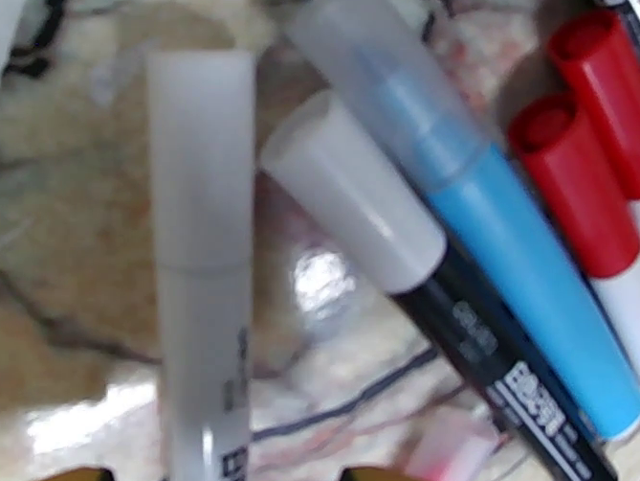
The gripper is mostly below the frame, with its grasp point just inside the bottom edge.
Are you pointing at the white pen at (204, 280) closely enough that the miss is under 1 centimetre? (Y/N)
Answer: N.
